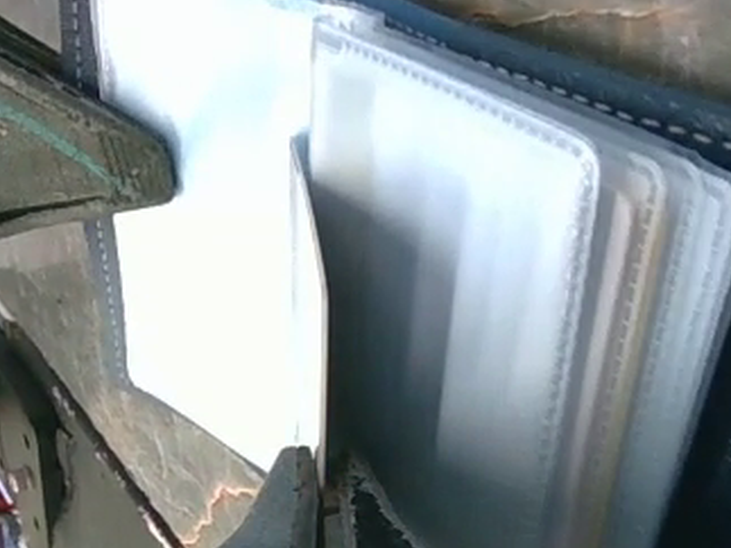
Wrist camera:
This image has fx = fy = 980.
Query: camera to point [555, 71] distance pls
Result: 115 millimeters
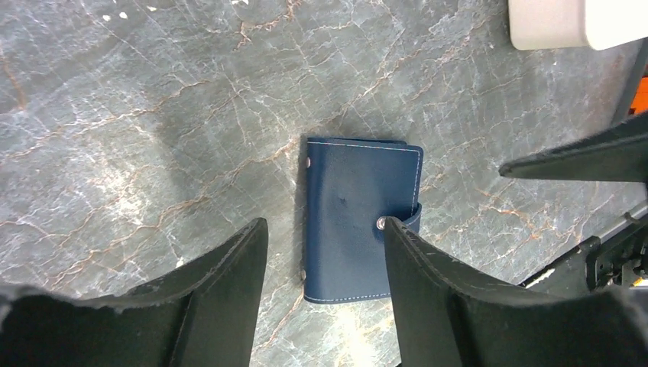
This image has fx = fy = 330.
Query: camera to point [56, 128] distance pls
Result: 156 millimeters
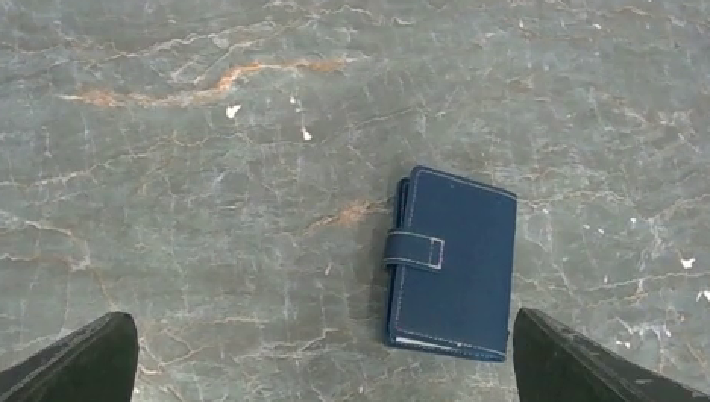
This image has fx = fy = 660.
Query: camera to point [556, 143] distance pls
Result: 449 millimeters
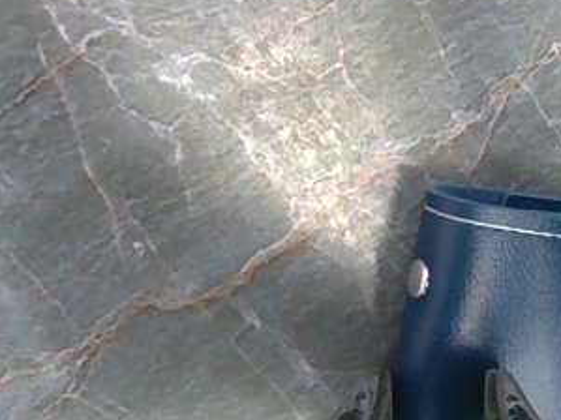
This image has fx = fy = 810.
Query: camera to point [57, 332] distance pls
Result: 128 millimeters
